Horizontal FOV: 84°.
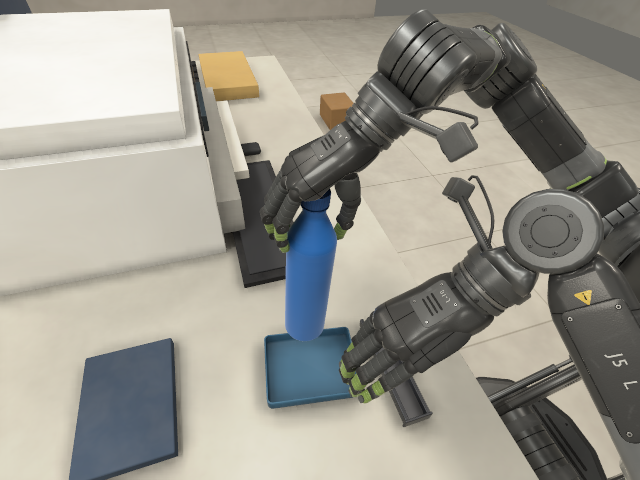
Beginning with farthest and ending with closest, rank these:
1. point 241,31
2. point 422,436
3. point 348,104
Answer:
point 241,31, point 348,104, point 422,436

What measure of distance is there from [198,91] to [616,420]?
3.283ft

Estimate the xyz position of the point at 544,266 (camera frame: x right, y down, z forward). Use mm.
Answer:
(178, 21, 280)

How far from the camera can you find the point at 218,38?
4.308 meters

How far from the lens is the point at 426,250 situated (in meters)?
1.988

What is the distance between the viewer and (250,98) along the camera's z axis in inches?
61.70

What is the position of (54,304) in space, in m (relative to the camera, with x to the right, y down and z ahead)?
(-0.602, 0.146, 0.803)

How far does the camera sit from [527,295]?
0.307m

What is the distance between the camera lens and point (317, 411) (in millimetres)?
667

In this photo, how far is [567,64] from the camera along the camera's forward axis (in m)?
4.188

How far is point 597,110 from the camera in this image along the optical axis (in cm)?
334.6

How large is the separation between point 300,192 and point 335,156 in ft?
0.168

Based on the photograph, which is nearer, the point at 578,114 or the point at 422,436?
the point at 422,436

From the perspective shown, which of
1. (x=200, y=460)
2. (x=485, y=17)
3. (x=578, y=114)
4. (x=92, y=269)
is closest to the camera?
(x=200, y=460)

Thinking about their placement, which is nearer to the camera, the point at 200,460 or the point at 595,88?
the point at 200,460

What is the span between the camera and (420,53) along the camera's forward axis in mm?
315

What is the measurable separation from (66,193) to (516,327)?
1.794 m

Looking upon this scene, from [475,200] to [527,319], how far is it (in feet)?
2.926

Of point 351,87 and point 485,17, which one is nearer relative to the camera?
point 351,87

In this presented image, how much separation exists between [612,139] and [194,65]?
11.173 feet

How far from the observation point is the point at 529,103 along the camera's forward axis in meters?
0.550

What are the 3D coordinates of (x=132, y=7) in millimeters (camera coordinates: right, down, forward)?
(-2275, -2821, 4294)

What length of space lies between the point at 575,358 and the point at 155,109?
731 mm
